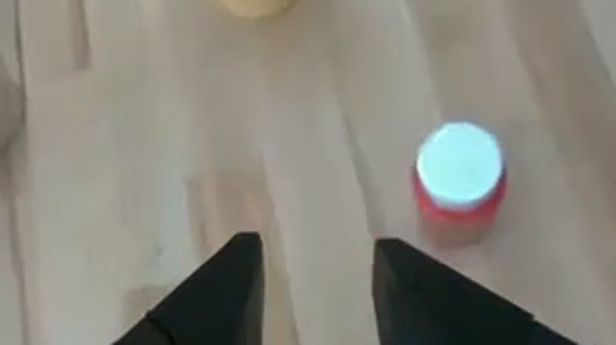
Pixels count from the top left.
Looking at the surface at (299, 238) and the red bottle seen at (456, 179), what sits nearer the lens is the red bottle seen at (456, 179).
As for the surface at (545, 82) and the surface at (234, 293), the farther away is the surface at (545, 82).
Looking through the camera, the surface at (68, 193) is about 351 millimetres away.
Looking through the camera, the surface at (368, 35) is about 339 millimetres away.
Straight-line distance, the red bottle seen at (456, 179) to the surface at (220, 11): 195 millimetres.
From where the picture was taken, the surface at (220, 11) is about 359 millimetres away.
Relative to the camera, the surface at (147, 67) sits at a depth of 360 millimetres.
